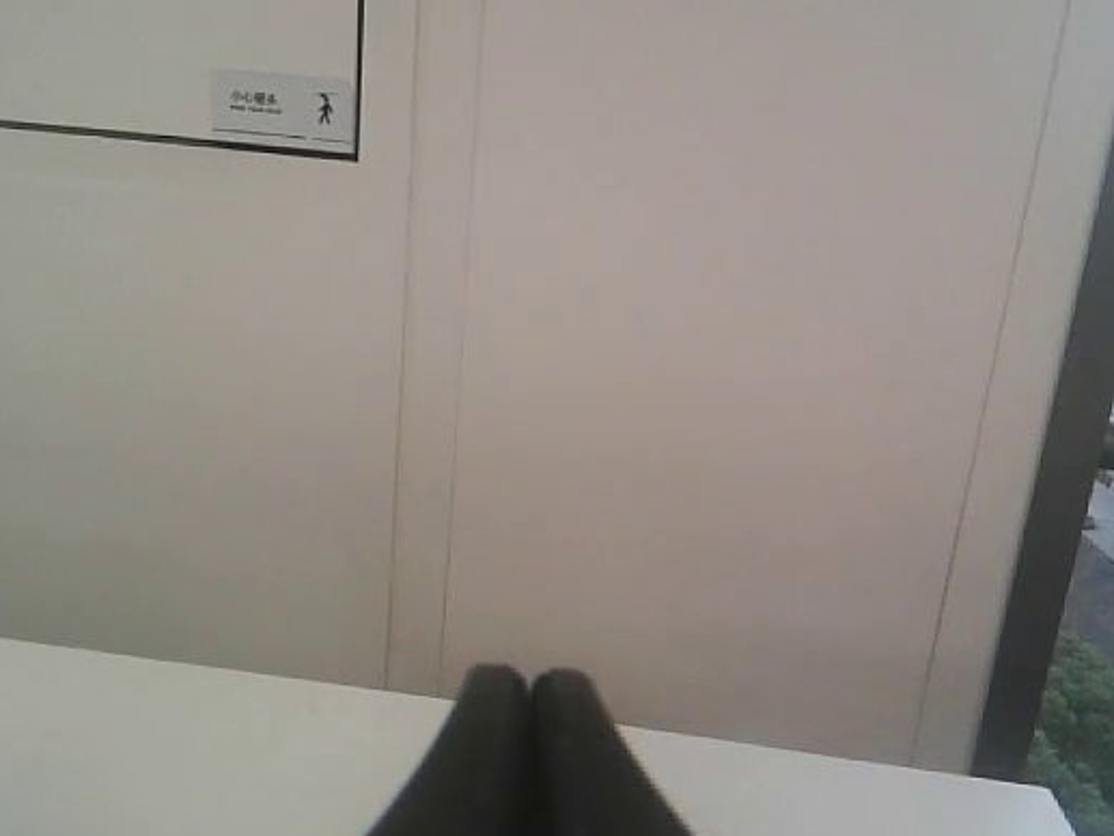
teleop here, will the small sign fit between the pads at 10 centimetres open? yes
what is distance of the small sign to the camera 88.5 centimetres
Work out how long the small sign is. 12.3 centimetres
